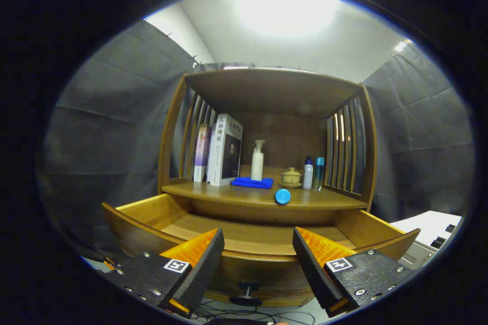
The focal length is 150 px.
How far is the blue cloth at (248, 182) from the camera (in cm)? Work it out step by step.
Actual size: about 14.4 cm
Edge pixels: (231, 182), (272, 183)
Size in the image = sqrt((272 - 231)^2 + (183 - 182)^2) = 41 px
Depth = focal length * actual size / size in the image = 150 * 14.4 / 41 = 52.7 cm
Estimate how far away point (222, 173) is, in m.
0.47
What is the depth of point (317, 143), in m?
0.65
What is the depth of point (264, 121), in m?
0.67
